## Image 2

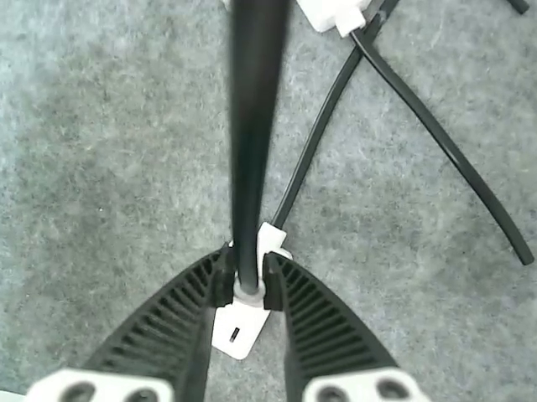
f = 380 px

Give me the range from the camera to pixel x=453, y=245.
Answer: Looks like 7 inches.
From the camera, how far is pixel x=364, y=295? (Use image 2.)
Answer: 7 inches, roughly.
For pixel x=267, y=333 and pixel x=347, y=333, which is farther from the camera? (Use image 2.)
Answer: Pixel x=267, y=333 is deeper.
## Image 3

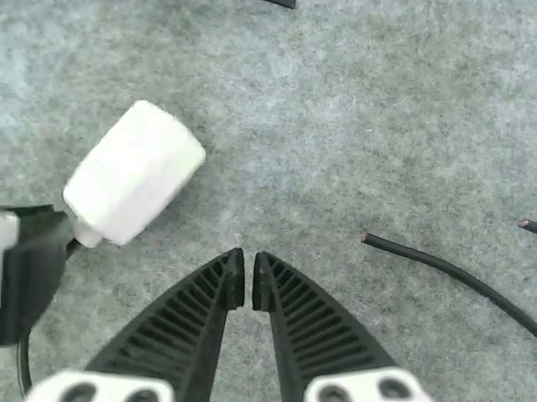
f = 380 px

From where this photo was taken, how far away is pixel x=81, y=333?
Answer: Estimated at 6 inches.
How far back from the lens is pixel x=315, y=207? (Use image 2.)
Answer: It's 7 inches away.
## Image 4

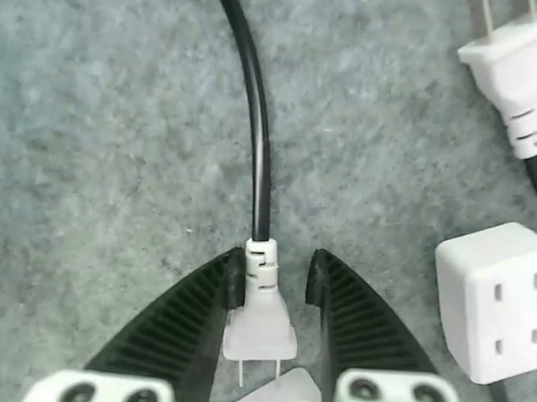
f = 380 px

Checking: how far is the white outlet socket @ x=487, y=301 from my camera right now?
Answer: It's roughly 4 inches from the lens.
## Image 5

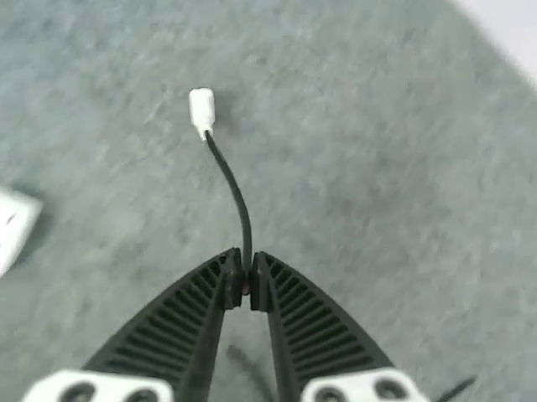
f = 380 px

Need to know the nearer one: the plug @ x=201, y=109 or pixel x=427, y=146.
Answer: Closer: the plug @ x=201, y=109
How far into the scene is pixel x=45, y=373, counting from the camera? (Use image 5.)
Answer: Roughly 10 inches.
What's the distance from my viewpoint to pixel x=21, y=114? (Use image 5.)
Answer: 9 inches.
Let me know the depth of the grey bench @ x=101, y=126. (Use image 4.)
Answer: 4 inches, roughly.
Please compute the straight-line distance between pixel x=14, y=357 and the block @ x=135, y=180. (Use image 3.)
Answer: I get 4 inches.
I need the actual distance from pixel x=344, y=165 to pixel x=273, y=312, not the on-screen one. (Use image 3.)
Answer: Looks like 3 inches.
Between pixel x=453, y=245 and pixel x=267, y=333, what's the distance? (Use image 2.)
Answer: My estimate is 4 inches.
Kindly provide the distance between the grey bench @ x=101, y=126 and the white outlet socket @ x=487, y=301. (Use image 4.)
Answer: Roughly 5 inches.
